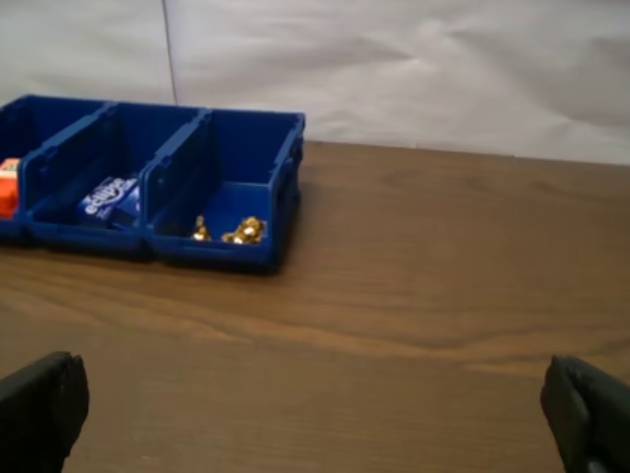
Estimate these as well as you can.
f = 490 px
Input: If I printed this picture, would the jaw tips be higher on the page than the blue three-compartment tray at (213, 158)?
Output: No.
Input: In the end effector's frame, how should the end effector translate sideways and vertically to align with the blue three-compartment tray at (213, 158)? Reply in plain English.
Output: The gripper should go 0.112 m to the left and 0.113 m down.
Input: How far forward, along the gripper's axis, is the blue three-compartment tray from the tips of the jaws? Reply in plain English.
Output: That'd be 0.374 m.
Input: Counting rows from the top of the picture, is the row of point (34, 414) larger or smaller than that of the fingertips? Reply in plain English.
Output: The row number is larger for point (34, 414).
